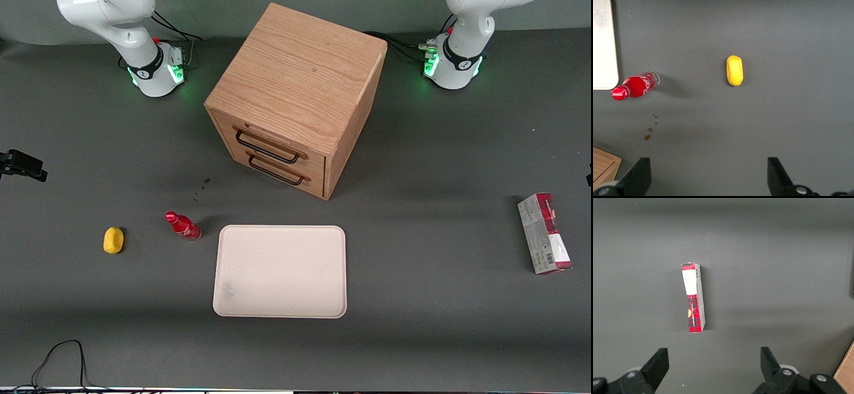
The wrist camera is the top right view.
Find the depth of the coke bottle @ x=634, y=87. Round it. around 43 cm
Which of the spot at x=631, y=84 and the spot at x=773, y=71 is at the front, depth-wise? the spot at x=631, y=84
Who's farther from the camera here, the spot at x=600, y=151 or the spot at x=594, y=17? the spot at x=600, y=151
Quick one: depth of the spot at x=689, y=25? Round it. around 53 cm
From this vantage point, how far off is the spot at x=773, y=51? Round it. around 56 cm
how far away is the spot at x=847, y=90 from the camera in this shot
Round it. around 59 cm
